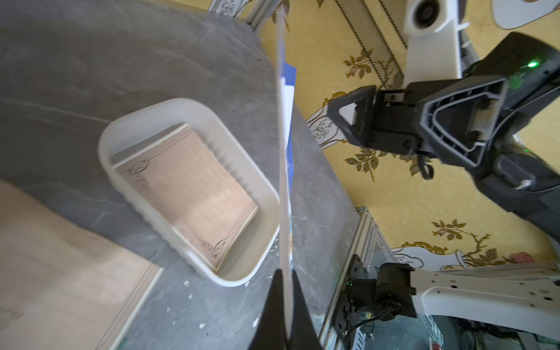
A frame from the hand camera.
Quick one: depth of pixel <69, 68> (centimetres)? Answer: 26.0 centimetres
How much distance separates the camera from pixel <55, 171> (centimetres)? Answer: 21.6 centimetres
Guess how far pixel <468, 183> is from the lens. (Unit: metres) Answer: 0.546 metres
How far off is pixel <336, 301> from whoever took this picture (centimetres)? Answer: 43.7 centimetres
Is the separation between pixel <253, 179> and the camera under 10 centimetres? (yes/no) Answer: no
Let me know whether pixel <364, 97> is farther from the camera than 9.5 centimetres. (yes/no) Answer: yes
